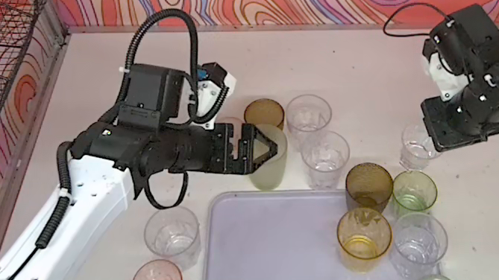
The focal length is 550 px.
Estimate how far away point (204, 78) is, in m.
0.736
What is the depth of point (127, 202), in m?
0.558
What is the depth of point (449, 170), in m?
1.003
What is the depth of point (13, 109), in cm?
108.5
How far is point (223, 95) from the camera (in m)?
0.684
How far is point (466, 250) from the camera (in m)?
0.913
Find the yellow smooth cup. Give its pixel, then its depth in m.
(363, 235), 0.916 m
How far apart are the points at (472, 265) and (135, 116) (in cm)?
61.5
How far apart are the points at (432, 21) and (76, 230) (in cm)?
96.6
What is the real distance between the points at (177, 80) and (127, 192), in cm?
15.7
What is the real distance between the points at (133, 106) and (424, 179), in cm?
49.9
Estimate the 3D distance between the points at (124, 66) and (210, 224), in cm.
39.5
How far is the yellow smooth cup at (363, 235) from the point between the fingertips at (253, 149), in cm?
26.2
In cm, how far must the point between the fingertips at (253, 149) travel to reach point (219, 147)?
10.7
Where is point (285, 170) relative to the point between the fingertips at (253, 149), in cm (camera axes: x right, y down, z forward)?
4.4, 6.0, 17.2
